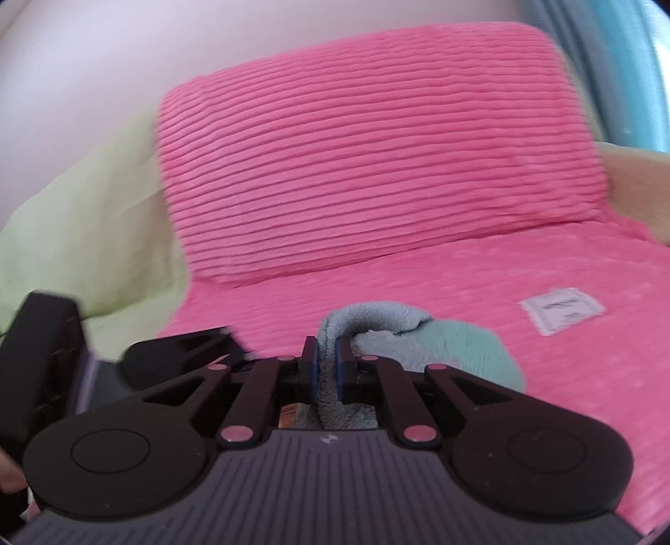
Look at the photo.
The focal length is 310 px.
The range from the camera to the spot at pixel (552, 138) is 41.9 centimeters.
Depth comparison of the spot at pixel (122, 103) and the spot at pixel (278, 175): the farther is the spot at pixel (122, 103).
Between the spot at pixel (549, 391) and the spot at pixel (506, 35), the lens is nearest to the spot at pixel (549, 391).
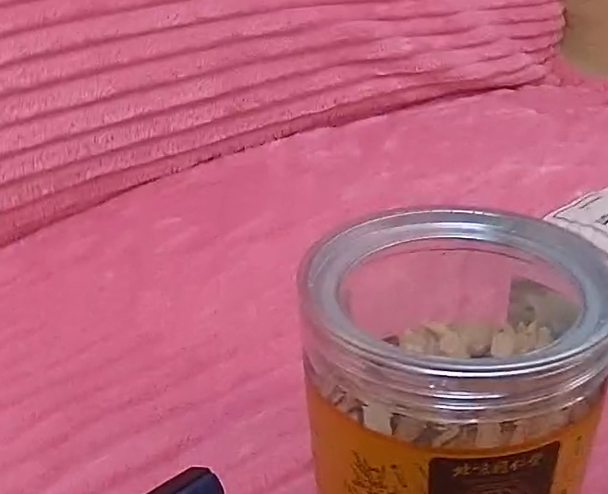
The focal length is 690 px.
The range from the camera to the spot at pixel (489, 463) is 13.7 centimeters.
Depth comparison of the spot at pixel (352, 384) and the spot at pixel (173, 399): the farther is the spot at pixel (173, 399).
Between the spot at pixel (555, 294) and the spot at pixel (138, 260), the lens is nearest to the spot at pixel (555, 294).
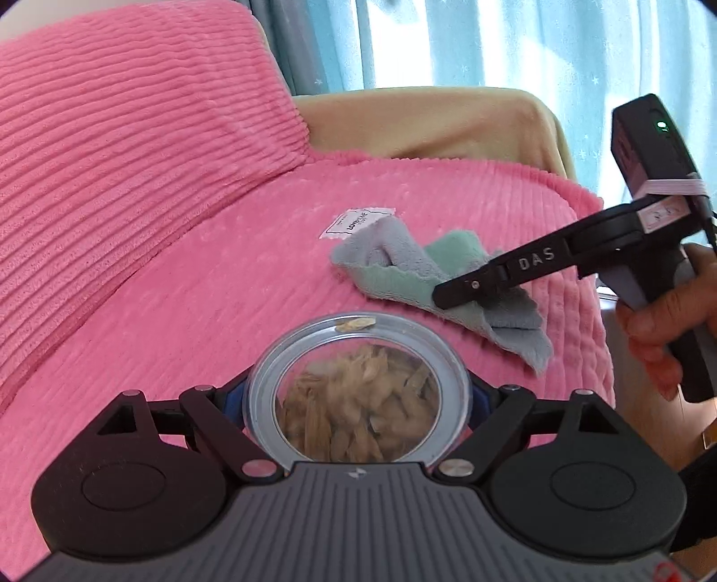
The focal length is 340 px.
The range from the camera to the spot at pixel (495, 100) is 48.2 centimeters.
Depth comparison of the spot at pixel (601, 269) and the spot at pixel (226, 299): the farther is the spot at pixel (226, 299).
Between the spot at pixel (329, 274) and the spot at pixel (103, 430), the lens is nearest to the spot at pixel (103, 430).
